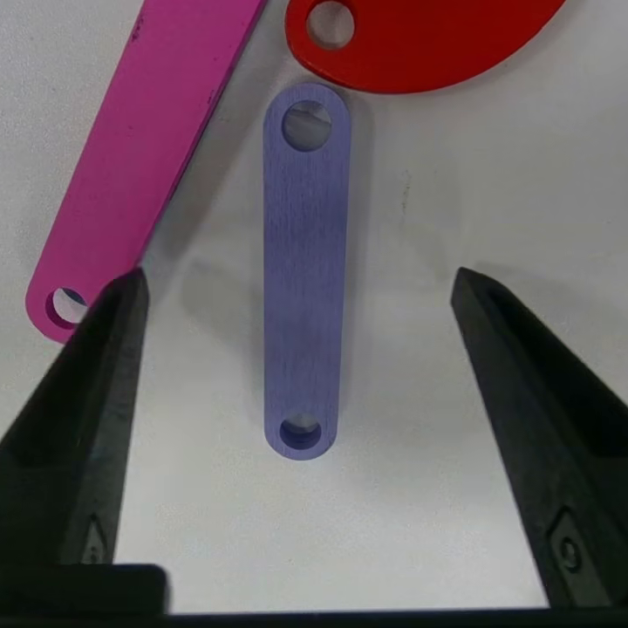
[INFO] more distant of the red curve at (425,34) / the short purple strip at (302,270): the short purple strip
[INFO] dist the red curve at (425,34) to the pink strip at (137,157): 61 millimetres
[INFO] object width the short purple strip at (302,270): 18 millimetres
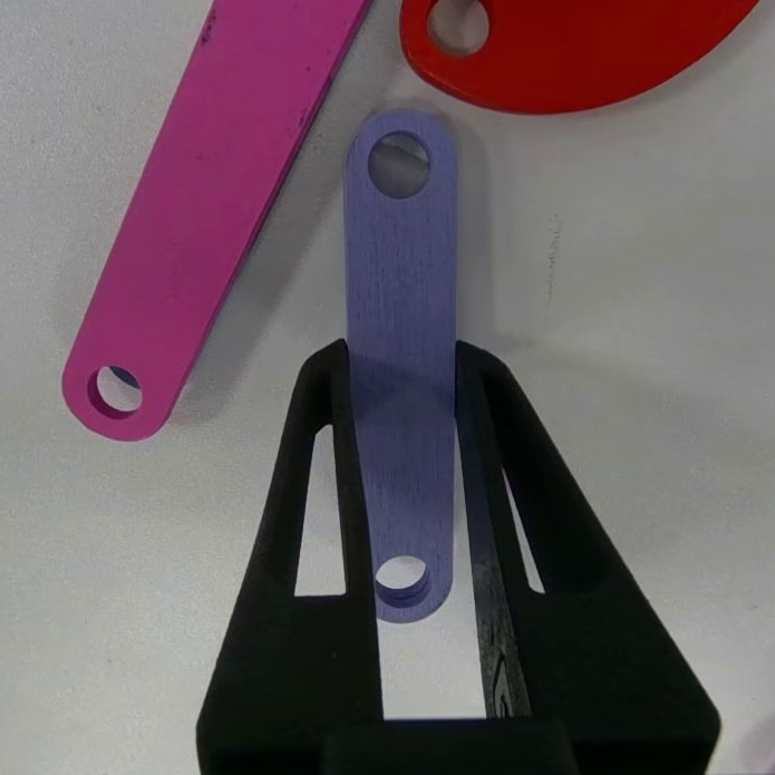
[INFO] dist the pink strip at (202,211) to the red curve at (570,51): 61 millimetres
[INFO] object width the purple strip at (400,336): 17 millimetres
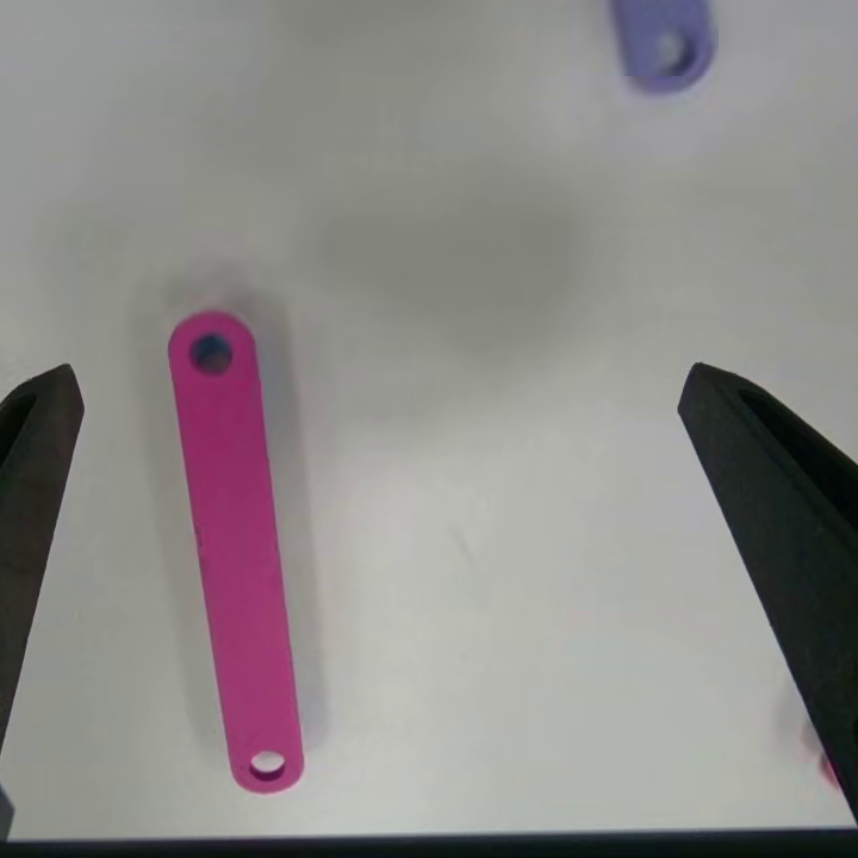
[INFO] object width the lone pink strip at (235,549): 20 millimetres
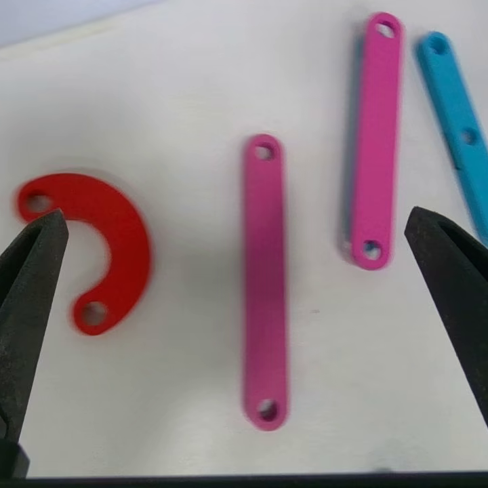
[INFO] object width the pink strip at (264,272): 19 millimetres
